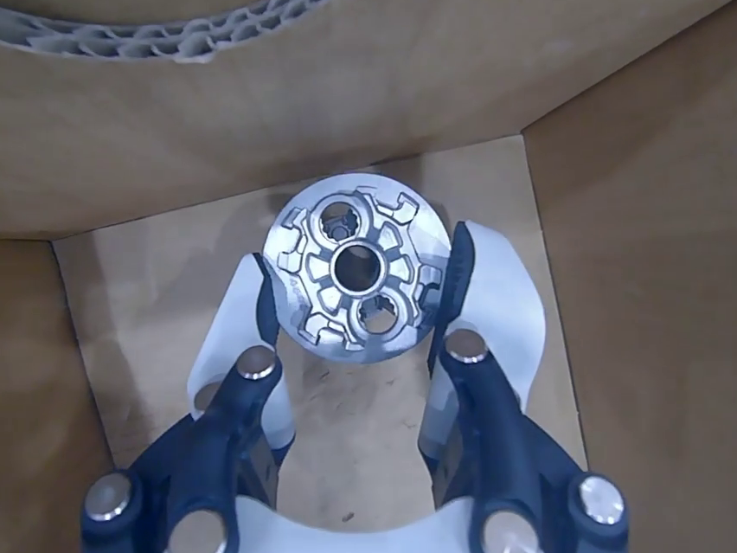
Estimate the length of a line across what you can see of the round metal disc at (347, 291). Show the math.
True size ~ 5.4 cm
Opposite edges: (333, 360), (372, 174)
Size in the image = sqrt((372 - 333)**2 + (360 - 174)**2) = 190 px
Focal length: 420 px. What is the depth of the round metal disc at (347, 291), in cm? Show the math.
Distance from the camera = focal length * true size / size in the image = 420 * 5.4 / 190 = 11.9 cm
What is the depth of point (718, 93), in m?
0.096
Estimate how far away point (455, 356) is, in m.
0.086
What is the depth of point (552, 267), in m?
0.193
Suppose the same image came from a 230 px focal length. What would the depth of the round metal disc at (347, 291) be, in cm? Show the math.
Distance from the camera = focal length * true size / size in the image = 230 * 5.4 / 190 = 6.5 cm
